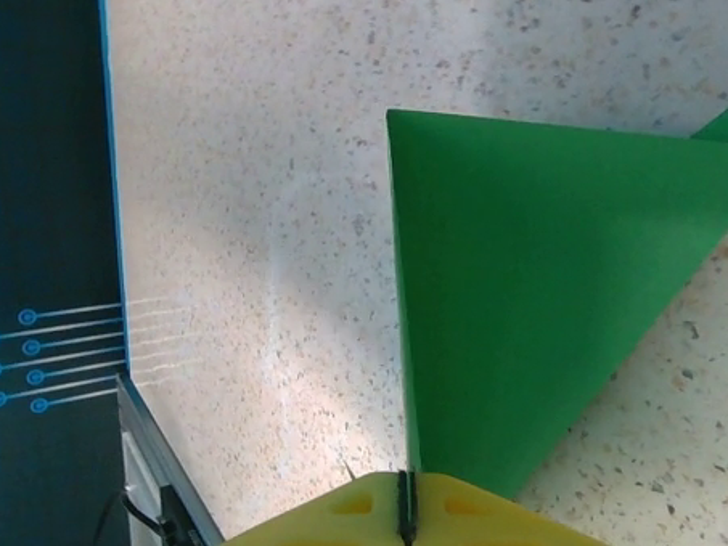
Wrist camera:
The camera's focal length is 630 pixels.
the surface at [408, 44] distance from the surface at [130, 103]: 41.1 centimetres
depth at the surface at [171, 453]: 60.4 centimetres
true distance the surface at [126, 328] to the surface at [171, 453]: 21.1 centimetres
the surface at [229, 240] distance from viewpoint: 39.0 centimetres
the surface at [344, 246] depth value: 26.8 centimetres
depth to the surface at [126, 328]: 75.9 centimetres
